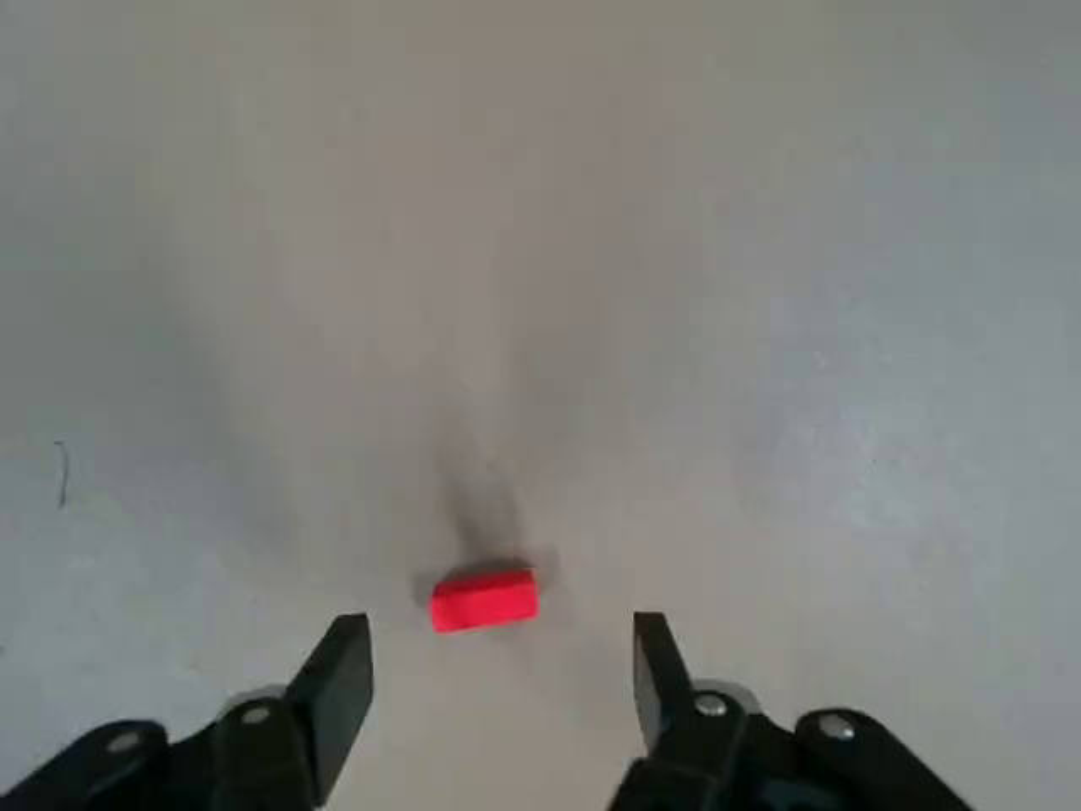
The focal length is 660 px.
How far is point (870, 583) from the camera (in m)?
0.206
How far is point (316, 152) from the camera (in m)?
0.188
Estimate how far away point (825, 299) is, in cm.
19.5
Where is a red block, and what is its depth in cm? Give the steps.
Pixel: (497, 598)
Edge pixels: (429, 608), (536, 593)
Apparent size = √((536 - 429)² + (608 - 593)²) = 108 px
True size ≈ 3.2 cm
Distance = focal length · true size / apparent size = 660 · 3.2 / 108 = 19.6 cm
